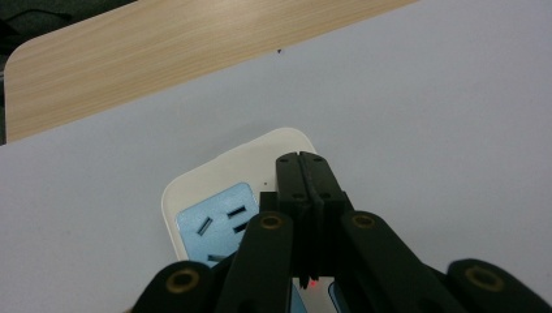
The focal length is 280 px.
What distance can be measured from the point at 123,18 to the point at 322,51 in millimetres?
164

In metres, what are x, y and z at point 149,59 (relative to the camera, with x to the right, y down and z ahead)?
(-0.093, -0.072, 0.207)

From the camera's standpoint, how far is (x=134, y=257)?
0.477 feet

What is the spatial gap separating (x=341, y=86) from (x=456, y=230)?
0.302 ft

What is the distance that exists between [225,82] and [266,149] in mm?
65

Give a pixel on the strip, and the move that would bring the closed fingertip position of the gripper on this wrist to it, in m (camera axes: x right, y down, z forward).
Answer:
(215, 189), offset (-0.035, 0.007, 0.007)

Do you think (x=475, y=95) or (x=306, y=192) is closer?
(x=306, y=192)

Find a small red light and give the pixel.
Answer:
[313, 284]

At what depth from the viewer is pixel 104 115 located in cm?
17.1

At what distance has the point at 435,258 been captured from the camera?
0.130 meters

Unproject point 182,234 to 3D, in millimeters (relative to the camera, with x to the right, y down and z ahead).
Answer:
(-38, 32, 116)

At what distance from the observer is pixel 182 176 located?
0.124 meters

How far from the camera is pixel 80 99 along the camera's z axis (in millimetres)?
203

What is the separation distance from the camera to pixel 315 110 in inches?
6.15

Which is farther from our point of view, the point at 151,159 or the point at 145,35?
the point at 145,35

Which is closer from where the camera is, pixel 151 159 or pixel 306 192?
pixel 306 192

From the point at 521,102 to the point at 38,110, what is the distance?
0.307m

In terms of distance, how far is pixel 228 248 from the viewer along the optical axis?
0.113m

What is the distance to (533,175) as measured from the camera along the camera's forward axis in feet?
0.445
